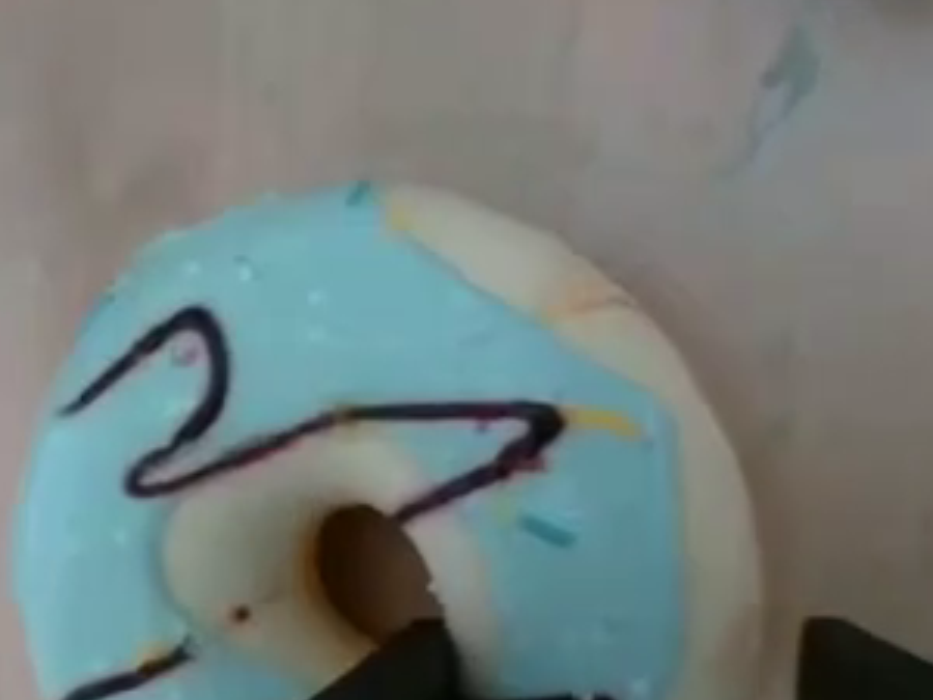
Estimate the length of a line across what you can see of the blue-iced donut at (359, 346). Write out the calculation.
Physical span ≈ 7.6 cm
Edge pixels: (49, 420), (748, 664)
Span in pixels = √((748 − 49)² + (664 − 420)²) = 740 px
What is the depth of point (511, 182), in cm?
11.5
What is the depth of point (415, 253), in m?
0.094
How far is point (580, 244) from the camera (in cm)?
11.4
